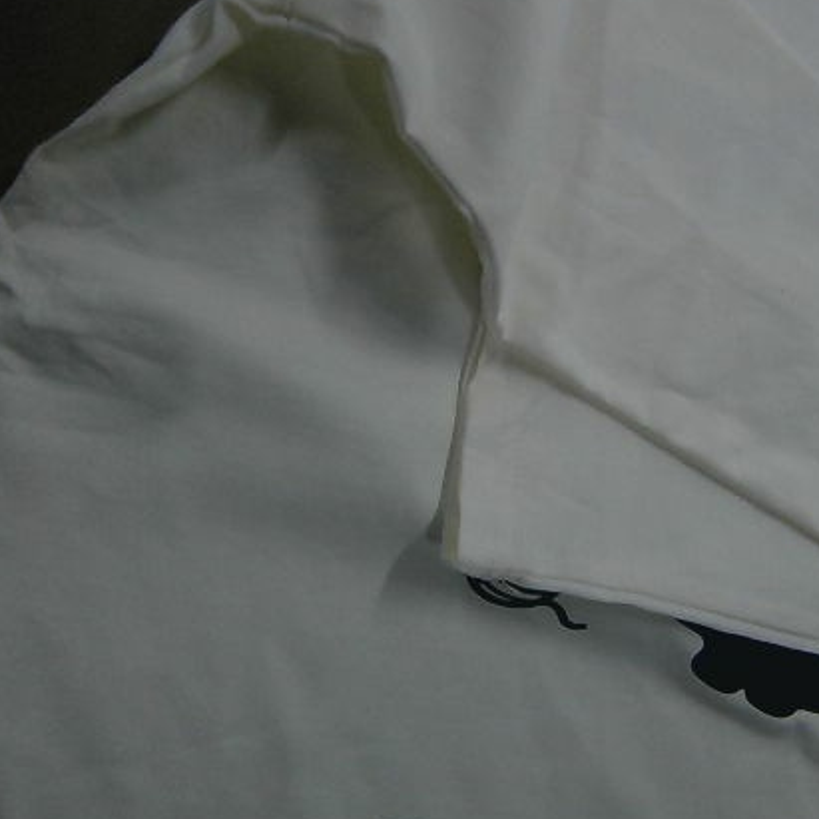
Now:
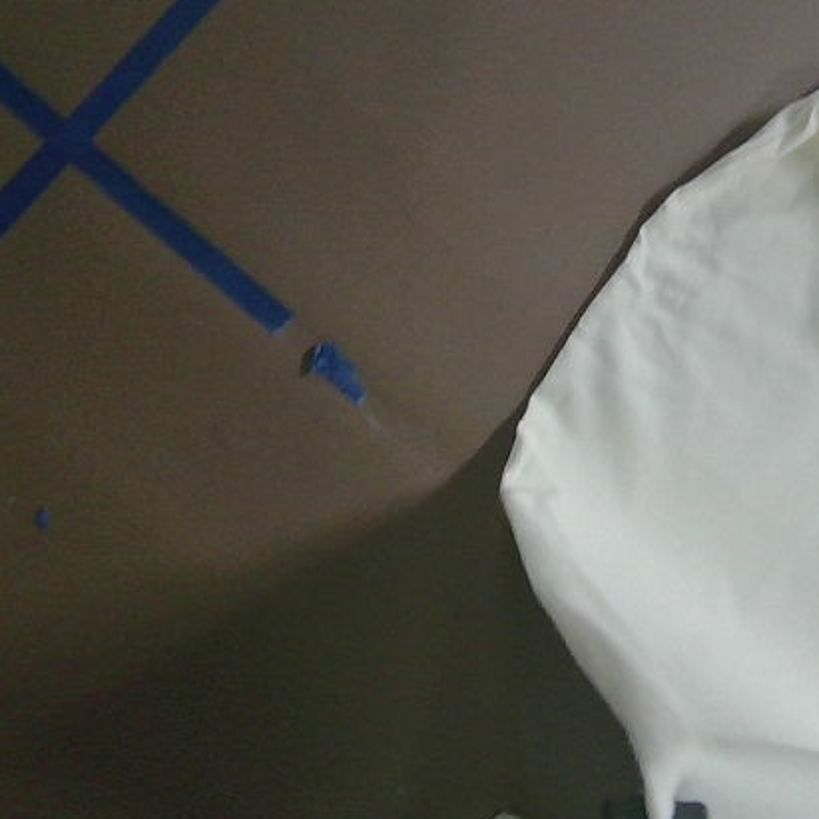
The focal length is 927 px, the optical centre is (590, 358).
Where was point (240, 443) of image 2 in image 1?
out of view
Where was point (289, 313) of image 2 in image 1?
out of view
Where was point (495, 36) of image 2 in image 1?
out of view
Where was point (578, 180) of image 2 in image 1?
out of view
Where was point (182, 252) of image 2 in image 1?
out of view
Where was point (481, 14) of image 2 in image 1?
out of view
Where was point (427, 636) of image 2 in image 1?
out of view
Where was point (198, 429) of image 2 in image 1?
out of view
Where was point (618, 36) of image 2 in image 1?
out of view
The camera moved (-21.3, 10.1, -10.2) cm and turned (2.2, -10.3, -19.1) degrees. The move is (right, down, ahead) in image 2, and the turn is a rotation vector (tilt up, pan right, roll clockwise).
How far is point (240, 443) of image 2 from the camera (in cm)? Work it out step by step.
Same point in image 1: out of view, so can't triangulate
Depth ≈ 32.8 cm
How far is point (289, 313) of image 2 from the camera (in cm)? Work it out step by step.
Same point in image 1: out of view, so can't triangulate
Depth ≈ 32.8 cm
